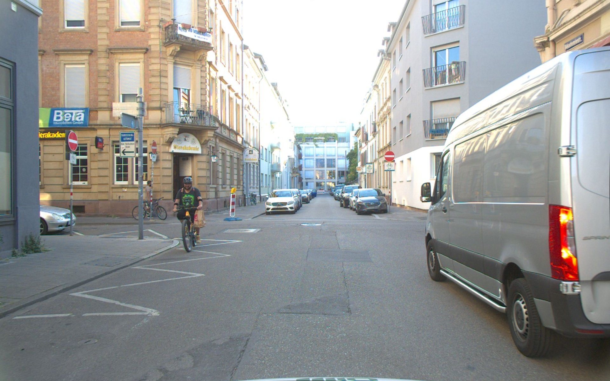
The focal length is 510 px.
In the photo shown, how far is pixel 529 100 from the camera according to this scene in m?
4.95

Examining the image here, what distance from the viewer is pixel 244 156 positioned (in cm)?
4031

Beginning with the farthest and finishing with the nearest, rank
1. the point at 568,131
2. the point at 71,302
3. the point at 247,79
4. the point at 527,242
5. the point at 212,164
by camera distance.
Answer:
the point at 247,79 → the point at 212,164 → the point at 71,302 → the point at 527,242 → the point at 568,131

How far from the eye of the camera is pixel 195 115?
1078 inches

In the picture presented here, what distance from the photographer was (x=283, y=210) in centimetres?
3071

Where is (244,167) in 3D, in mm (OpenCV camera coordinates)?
(-5236, -1557, 41253)

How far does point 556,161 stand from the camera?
4171 mm

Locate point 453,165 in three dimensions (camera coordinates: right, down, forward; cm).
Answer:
(208, -31, 743)

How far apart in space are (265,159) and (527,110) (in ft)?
170

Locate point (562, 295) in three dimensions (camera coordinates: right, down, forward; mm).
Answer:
(2021, 821, 4103)

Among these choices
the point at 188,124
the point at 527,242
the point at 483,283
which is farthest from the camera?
the point at 188,124

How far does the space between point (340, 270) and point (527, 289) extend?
185 inches

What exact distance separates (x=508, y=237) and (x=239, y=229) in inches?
528

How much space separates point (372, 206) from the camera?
2945 centimetres

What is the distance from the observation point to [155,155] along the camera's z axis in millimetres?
24289

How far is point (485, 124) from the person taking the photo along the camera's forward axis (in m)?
5.94

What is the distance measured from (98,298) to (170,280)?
1362 millimetres

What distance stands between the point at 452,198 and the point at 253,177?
133 ft

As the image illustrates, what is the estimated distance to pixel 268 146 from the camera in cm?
5943

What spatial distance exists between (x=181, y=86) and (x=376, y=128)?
28055 millimetres

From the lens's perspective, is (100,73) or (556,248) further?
(100,73)

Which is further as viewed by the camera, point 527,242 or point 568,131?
point 527,242

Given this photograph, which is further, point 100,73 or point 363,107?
point 363,107
